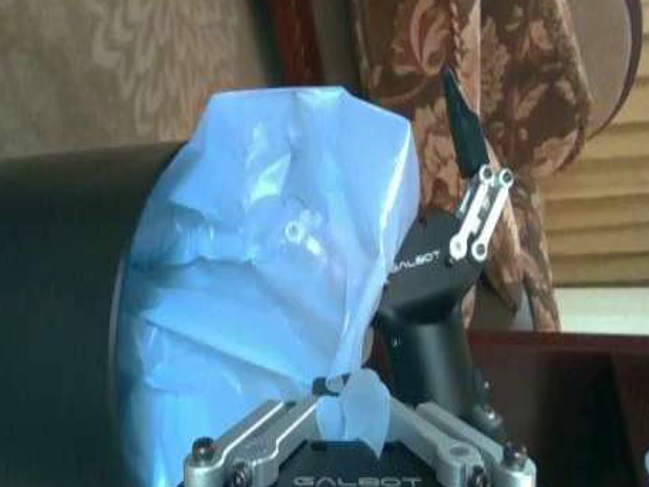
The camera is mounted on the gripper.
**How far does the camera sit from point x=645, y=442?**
26.4 inches, roughly.

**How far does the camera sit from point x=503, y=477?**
5.1 inches, roughly.

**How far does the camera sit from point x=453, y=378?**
10.8 inches, roughly.

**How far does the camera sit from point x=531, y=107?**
61.0 inches, roughly.

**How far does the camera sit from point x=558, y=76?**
59.3 inches, roughly.

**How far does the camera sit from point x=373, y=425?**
6.4 inches, roughly.

